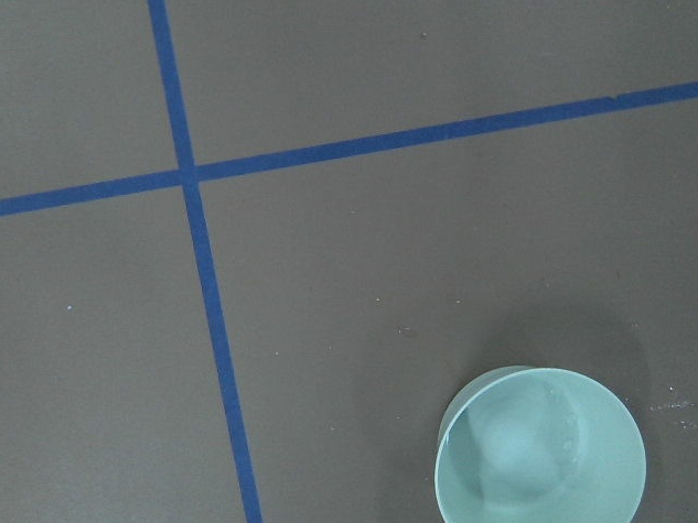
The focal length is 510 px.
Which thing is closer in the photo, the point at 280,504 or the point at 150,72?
the point at 150,72

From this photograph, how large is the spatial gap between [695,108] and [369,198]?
0.706ft

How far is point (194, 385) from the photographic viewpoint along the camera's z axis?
0.33 metres

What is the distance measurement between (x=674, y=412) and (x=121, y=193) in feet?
1.27

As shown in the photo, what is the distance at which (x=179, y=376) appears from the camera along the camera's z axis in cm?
32.6

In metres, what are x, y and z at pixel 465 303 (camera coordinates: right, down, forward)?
(0.075, 0.027, 0.329)

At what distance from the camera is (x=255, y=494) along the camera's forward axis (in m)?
0.33

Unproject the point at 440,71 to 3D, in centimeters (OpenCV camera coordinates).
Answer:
(5.7, -11.8, 31.7)

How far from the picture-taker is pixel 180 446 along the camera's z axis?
330mm

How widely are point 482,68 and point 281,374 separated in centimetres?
23.1

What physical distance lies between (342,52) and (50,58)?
177 mm

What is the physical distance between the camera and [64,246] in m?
0.32

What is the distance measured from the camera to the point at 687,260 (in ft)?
1.09

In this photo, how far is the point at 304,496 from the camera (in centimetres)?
33.6

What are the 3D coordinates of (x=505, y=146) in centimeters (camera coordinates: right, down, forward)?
(9.8, -7.2, 32.2)

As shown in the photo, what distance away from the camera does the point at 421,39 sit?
0.32 meters

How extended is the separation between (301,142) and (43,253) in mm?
174

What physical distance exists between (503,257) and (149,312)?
0.23m

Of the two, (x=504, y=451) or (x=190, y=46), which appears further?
(x=504, y=451)

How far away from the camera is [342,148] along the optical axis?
31.8 centimetres
